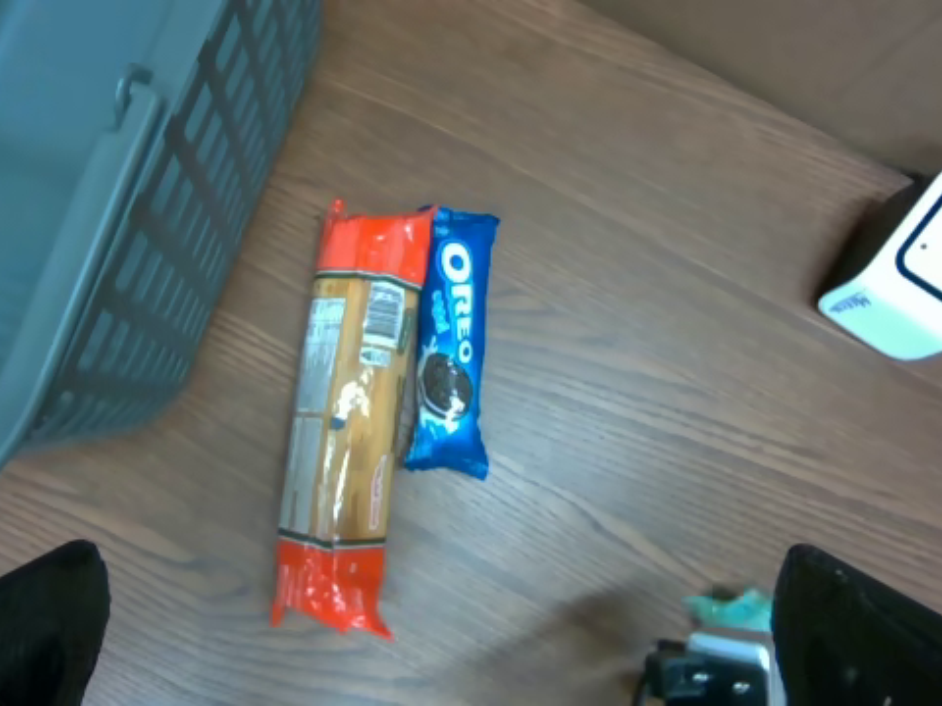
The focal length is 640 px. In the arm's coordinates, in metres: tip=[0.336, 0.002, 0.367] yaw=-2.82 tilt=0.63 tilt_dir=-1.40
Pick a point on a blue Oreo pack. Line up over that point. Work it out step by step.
Blue Oreo pack: pixel (450, 448)
Where the gripper would land: (374, 489)
Gap right in the image: about 0.051 m
Gap up in the image: about 0.028 m
Image right, in the arm's axes = (cos(yaw), sin(yaw)) = (cos(-2.82), sin(-2.82)) = (-0.949, -0.316)
Image up, in the arm's axes = (-sin(yaw), cos(yaw)) = (0.316, -0.949)
Move = gap right * image right + gap up * image up = 0.051 * (-0.949, -0.316) + 0.028 * (0.316, -0.949) = (-0.040, -0.043) m
Goal = tip + move = (0.336, 0.002) + (-0.040, -0.043) = (0.296, -0.041) m
Length of the move = sqrt((-0.040)^2 + (-0.043)^2) = 0.059 m
Lined up before moving (within 0.02 m)? 0.059 >= 0.02, so no
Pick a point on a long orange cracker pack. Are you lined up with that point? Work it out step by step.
Long orange cracker pack: pixel (375, 246)
Where the gripper would land: (374, 489)
Gap right in the image: about -0.005 m
Gap up in the image: about 0.166 m
Image right, in the arm's axes = (cos(yaw), sin(yaw)) = (cos(-2.82), sin(-2.82)) = (-0.949, -0.316)
Image up, in the arm's axes = (-sin(yaw), cos(yaw)) = (0.316, -0.949)
Move = gap right * image right + gap up * image up = -0.005 * (-0.949, -0.316) + 0.166 * (0.316, -0.949) = (0.057, -0.156) m
Goal = tip + move = (0.336, 0.002) + (0.057, -0.156) = (0.393, -0.154) m
Length of the move = sqrt(0.057^2 + (-0.156)^2) = 0.166 m
Lined up (within 0.02 m)? 0.166 >= 0.02, so no
